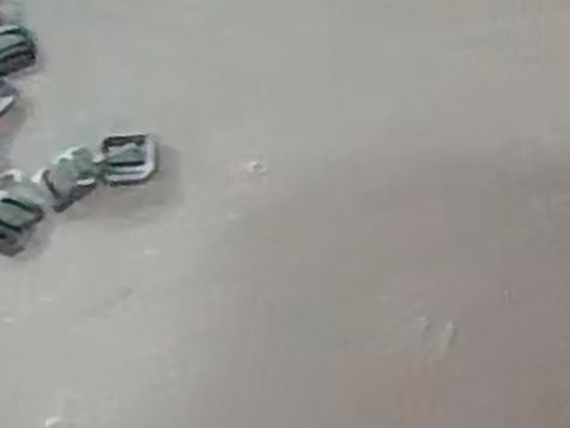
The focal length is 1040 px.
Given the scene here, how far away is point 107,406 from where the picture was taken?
19.92 inches

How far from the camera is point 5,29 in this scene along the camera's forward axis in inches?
25.38

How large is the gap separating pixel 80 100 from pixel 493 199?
243mm

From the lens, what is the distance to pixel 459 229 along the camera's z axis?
566 mm

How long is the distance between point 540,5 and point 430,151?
136mm

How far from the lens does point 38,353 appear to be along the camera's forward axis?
20.61 inches

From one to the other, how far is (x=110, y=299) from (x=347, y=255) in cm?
12.6

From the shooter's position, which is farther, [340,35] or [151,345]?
[340,35]

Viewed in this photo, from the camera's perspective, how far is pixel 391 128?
60.3 centimetres

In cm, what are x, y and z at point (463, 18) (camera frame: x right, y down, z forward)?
(11.1, -12.1, 65.8)

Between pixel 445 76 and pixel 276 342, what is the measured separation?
207 millimetres

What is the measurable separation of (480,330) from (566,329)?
0.04m

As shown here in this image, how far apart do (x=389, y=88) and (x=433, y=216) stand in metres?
0.10

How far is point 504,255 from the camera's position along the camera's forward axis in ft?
1.83

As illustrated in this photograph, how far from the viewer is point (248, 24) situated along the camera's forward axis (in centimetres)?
65.0

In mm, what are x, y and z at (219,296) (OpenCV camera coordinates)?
(-34, 43, 538)

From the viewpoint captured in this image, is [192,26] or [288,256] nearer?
[288,256]

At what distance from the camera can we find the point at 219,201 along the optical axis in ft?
1.88

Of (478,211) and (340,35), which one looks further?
(340,35)

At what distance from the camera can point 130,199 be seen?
57.2 centimetres

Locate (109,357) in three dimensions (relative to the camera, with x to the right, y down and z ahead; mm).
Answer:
(-88, 72, 521)
